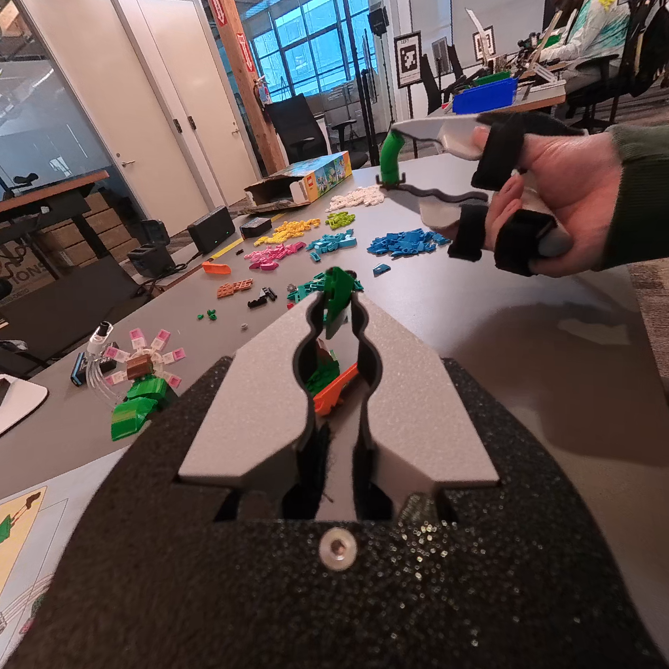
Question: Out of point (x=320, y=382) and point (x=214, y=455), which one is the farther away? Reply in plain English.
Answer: That's point (x=320, y=382).

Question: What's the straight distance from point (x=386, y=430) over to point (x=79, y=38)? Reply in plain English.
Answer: Looks like 492.7 centimetres.

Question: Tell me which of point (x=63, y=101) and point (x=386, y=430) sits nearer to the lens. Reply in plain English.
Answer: I'd say point (x=386, y=430).

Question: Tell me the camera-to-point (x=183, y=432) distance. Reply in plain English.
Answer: Estimated at 7.3 centimetres.

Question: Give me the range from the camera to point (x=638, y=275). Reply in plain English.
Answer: Estimated at 131.1 centimetres.

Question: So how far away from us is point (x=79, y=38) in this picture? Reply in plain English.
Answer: Estimated at 310.2 centimetres.

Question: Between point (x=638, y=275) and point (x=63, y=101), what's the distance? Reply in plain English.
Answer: ~478.9 centimetres

